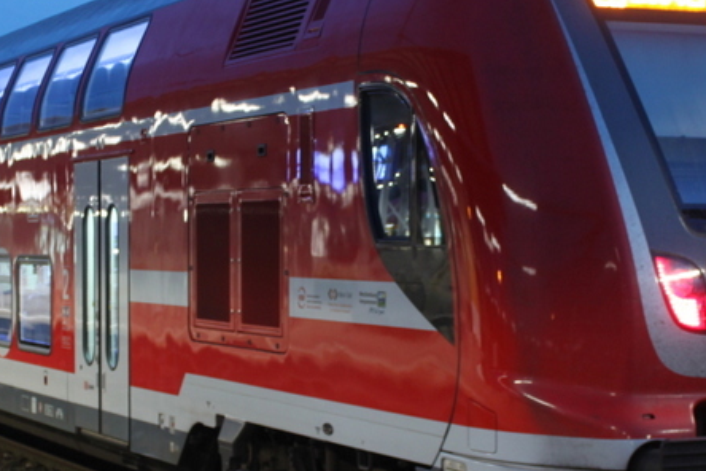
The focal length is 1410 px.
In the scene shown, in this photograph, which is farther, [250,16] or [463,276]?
[250,16]

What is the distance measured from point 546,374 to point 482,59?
1.42 m

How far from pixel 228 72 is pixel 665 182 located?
320cm

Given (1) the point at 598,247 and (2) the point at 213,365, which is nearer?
(1) the point at 598,247

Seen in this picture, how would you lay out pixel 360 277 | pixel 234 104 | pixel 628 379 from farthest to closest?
pixel 234 104 → pixel 360 277 → pixel 628 379

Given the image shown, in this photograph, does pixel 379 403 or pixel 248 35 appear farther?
pixel 248 35

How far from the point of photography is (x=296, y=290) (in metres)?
7.48

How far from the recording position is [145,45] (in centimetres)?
968

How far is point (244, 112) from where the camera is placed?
809 cm

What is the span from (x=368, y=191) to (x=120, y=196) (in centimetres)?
327

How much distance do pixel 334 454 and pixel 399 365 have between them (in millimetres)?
1060

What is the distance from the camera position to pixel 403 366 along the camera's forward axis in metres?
6.61

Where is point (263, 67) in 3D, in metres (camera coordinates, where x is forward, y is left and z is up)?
(7.96, 0.51, 0.94)

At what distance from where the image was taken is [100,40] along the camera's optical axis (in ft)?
34.9

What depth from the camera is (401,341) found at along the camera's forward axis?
21.7 ft

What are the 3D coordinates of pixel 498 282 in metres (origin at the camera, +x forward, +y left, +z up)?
(6.02, -0.62, -0.20)

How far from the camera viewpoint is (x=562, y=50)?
6.14 meters

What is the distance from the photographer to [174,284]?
8879mm

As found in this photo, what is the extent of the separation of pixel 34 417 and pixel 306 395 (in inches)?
184

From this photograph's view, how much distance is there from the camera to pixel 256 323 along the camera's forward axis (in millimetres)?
7919

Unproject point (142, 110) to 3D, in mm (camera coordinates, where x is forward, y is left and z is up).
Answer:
(9395, 1403, 830)

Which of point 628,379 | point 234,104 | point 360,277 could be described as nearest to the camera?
point 628,379

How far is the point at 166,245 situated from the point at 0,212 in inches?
140
